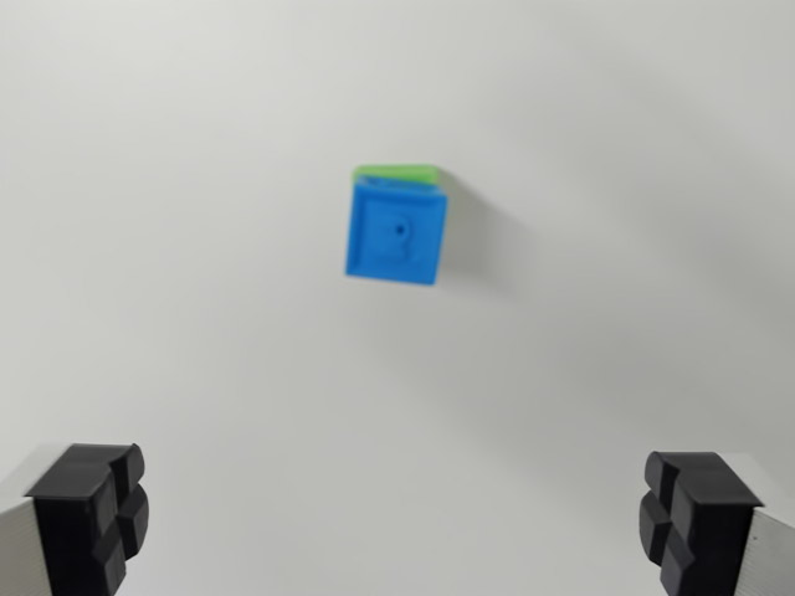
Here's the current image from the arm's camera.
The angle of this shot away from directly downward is 15°.
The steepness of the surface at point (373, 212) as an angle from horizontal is 7°.
